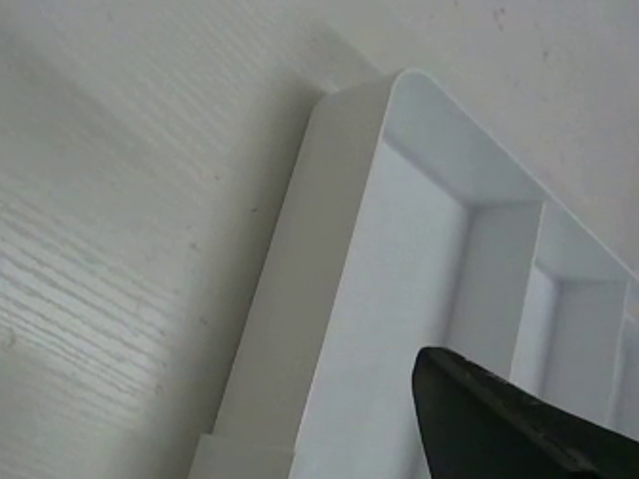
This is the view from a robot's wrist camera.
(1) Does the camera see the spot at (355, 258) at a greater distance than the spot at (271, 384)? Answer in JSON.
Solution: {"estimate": true}
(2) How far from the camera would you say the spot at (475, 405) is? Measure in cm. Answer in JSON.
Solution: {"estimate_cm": 11.6}
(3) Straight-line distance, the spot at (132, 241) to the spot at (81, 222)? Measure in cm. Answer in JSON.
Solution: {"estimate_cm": 1.7}
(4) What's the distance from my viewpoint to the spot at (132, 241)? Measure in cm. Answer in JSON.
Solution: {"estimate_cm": 21.3}
